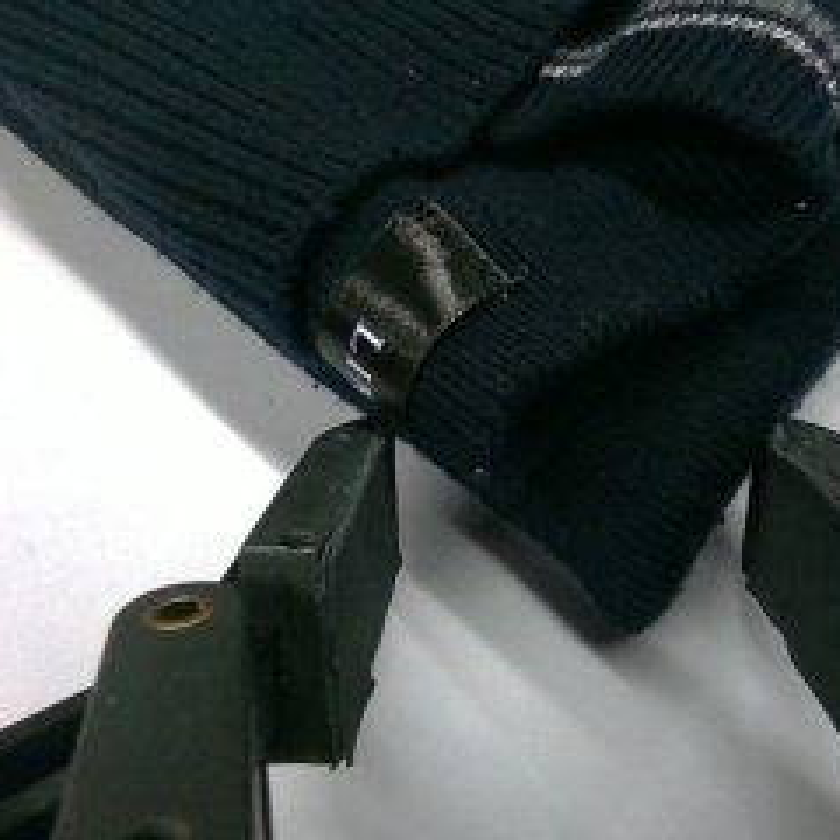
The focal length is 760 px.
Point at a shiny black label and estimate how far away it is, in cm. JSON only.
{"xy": [404, 299], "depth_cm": 9.0}
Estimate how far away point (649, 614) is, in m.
0.10
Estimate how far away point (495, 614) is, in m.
0.11
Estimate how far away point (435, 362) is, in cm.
8.7
